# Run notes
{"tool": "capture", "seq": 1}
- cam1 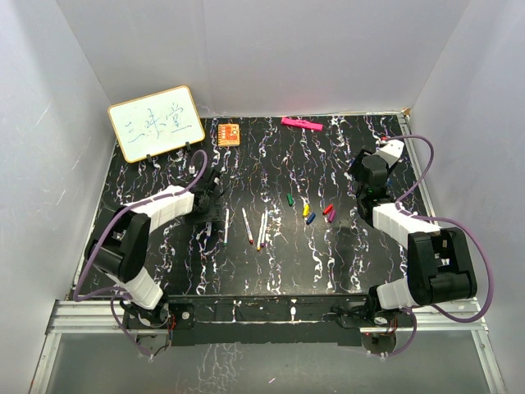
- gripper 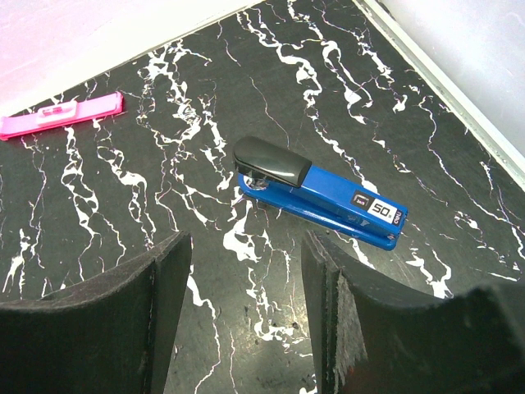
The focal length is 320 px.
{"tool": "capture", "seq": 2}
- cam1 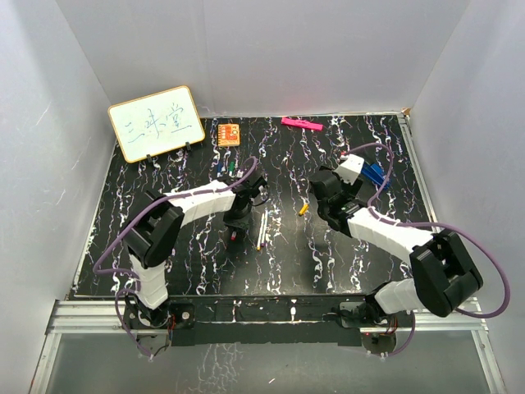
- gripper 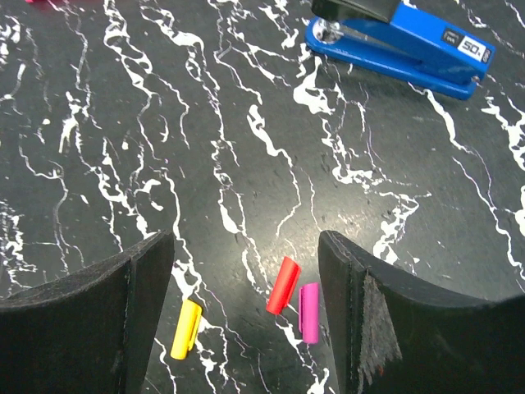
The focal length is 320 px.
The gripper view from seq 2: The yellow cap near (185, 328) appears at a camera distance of 0.24 metres.
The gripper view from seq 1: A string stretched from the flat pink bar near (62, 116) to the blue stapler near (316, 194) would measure 0.32 metres.
